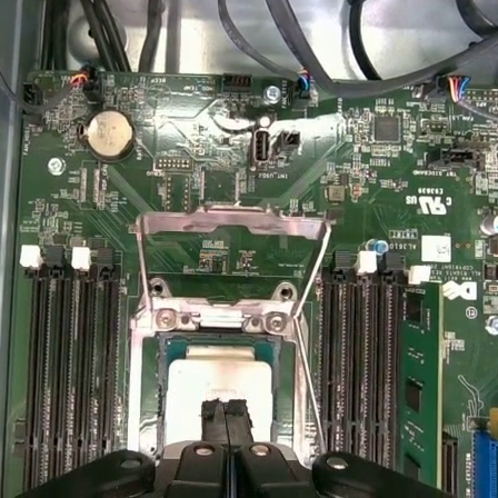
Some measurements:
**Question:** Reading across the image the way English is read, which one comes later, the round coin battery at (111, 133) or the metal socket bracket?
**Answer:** The metal socket bracket.

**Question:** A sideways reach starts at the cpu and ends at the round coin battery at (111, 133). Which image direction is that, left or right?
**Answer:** Left.

